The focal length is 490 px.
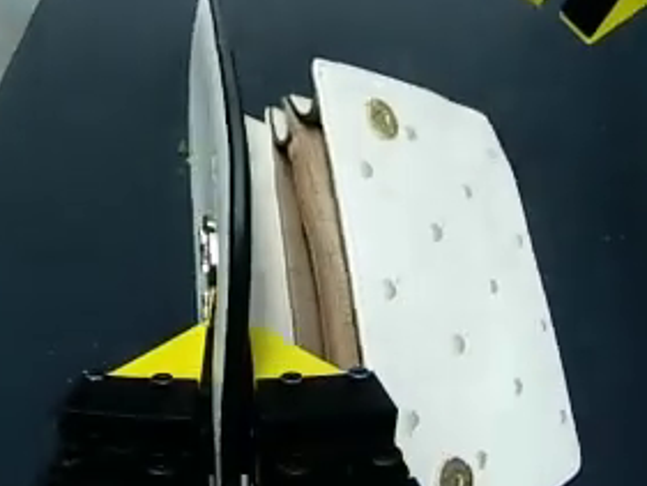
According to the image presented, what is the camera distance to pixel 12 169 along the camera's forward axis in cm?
37.6

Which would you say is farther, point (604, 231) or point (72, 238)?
point (72, 238)

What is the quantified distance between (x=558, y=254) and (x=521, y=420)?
0.452ft

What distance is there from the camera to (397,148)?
0.631 ft

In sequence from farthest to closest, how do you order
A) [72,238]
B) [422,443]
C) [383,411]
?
[72,238] → [422,443] → [383,411]

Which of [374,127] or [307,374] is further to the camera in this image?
[374,127]

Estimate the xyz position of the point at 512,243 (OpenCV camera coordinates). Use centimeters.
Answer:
(9.0, 0.3, 22.0)

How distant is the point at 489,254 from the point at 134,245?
237mm

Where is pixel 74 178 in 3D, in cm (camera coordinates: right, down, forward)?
(-20.3, -4.9, 36.0)

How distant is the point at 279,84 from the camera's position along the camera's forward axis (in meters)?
0.372

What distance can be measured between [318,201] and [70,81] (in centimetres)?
38.0

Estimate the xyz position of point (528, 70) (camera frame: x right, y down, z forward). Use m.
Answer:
(0.166, -0.125, 0.342)

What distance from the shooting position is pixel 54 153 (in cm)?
37.7

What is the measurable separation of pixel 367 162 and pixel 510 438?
121mm

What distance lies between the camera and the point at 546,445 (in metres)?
0.179

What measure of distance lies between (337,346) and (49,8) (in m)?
0.588

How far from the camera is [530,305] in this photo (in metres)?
0.209

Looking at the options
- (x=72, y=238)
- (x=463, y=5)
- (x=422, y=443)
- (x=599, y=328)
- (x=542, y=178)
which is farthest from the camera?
(x=463, y=5)

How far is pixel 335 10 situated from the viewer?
1.317 feet

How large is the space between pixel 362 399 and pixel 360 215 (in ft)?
0.287

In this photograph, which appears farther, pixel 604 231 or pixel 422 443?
pixel 604 231

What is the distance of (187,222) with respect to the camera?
0.329 meters

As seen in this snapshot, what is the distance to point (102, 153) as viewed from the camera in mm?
367
